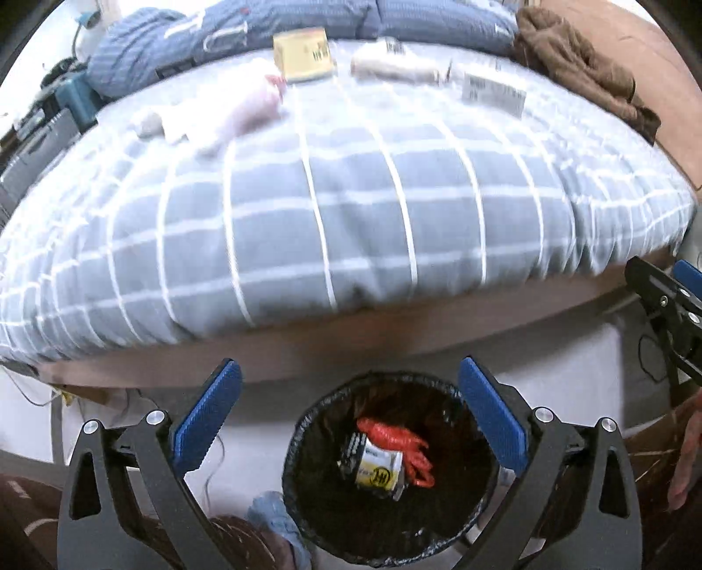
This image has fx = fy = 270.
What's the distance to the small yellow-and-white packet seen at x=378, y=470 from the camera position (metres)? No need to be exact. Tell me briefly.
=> Close to 0.42 m.
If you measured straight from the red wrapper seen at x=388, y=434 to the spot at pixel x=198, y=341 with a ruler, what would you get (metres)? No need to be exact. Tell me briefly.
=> 0.40 m
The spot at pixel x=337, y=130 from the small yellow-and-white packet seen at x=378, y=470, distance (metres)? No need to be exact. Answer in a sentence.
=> They're about 0.52 m apart.
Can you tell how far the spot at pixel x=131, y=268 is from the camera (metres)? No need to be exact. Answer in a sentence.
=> It's about 0.13 m away.
